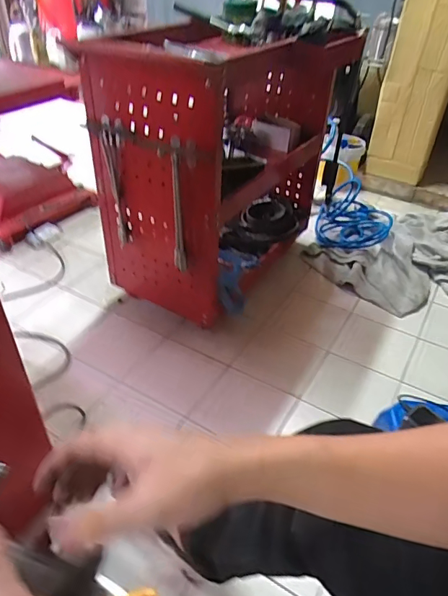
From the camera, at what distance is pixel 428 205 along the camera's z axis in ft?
7.019

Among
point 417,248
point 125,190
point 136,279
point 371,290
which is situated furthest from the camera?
point 417,248

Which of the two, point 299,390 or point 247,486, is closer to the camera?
point 247,486

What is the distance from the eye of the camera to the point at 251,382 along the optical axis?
3.817ft

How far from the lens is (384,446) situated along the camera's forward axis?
0.297 metres

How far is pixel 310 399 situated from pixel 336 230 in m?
0.907

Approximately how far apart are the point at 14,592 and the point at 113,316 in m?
1.111

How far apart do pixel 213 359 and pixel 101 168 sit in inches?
22.65

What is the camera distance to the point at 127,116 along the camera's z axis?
3.308 ft

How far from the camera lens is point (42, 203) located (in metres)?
1.765

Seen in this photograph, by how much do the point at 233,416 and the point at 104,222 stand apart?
63.8cm

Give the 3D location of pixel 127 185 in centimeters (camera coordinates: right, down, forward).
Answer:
(-24.0, -27.9, 111.1)

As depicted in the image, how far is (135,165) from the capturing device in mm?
1064

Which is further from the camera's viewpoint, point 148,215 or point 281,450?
point 148,215

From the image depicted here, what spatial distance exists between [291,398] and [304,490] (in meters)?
0.865

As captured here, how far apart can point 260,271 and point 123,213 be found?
481mm

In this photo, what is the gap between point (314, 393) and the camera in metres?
1.144

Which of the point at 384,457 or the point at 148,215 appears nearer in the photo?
the point at 384,457

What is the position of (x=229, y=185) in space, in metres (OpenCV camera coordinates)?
(0.016, -0.308, 1.231)

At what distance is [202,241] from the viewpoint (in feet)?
3.647

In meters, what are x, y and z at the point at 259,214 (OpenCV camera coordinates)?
(0.125, -0.298, 1.604)

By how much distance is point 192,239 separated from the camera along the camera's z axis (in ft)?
3.589

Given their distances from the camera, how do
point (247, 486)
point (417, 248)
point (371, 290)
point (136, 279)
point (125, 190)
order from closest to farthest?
1. point (247, 486)
2. point (125, 190)
3. point (136, 279)
4. point (371, 290)
5. point (417, 248)
